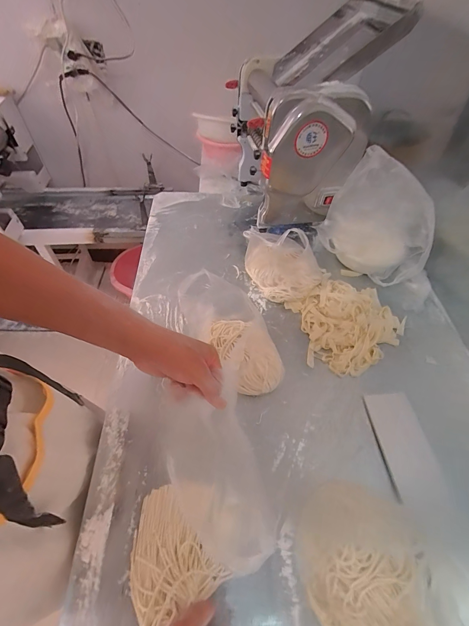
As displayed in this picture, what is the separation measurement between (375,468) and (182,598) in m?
0.364

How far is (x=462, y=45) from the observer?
66.2cm

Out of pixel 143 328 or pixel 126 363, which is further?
pixel 126 363

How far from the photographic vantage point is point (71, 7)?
1.035 metres

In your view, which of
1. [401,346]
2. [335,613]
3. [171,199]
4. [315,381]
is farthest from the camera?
[171,199]

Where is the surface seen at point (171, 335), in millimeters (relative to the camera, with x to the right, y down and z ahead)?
(-78, 28, 367)

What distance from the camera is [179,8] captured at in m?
0.826

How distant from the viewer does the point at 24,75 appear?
3.681ft

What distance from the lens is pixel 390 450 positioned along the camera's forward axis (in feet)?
1.996

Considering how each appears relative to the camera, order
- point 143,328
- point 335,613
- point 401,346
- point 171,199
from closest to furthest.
point 143,328, point 335,613, point 401,346, point 171,199

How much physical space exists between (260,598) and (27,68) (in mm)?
1693

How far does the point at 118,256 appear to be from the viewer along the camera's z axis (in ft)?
5.960

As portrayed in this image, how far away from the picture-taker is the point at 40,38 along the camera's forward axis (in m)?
1.026

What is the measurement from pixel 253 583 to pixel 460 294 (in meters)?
0.806

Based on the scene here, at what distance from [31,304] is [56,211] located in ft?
4.330

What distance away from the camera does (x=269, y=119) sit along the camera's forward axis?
2.190 ft

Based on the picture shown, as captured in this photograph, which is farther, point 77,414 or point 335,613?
point 77,414

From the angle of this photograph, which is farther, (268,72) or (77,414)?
(268,72)

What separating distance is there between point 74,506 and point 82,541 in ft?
0.172

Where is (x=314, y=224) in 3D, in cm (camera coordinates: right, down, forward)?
(25.8, -28.4, 94.9)

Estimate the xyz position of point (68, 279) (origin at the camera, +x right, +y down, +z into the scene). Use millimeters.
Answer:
(-200, -41, 356)

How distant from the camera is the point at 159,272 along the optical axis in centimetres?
81.4

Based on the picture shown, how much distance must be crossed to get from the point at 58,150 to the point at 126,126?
14.61 inches
